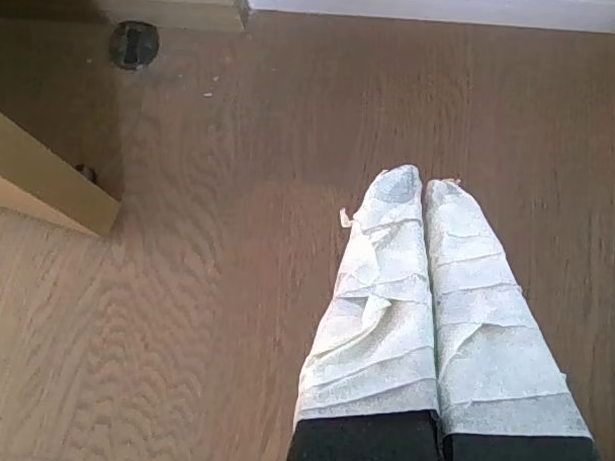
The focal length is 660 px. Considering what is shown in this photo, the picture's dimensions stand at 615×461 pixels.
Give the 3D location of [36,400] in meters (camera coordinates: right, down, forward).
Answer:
(-0.294, 0.185, 0.742)

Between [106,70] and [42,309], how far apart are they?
11.78 inches

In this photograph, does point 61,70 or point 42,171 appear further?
point 61,70

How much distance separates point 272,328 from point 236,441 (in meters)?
0.124

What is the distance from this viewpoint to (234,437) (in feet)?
2.319

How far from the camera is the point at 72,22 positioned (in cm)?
85.0

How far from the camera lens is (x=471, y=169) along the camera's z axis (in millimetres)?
747

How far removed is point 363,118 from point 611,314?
0.354 m

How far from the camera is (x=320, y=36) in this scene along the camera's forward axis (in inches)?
31.90

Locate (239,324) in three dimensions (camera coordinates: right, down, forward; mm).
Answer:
(-74, 102, 735)

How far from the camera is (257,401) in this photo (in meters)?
0.713

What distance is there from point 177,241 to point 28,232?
177mm

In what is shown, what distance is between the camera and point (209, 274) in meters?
0.752

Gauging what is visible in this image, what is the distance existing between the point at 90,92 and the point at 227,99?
0.170 m

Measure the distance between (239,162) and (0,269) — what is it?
0.982ft

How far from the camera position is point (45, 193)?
0.604 meters

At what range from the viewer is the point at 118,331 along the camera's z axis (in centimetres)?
74.9

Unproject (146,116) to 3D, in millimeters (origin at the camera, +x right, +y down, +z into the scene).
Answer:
(-193, -138, 808)

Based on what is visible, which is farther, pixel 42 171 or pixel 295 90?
pixel 295 90

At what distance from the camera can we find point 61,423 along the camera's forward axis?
2.405 feet

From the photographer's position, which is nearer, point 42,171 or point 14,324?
point 42,171
